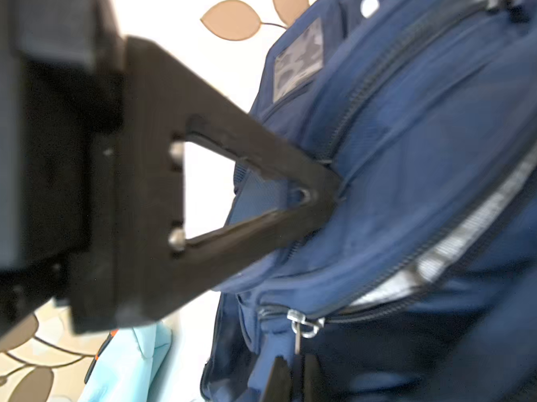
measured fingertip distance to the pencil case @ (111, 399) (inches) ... 16.3
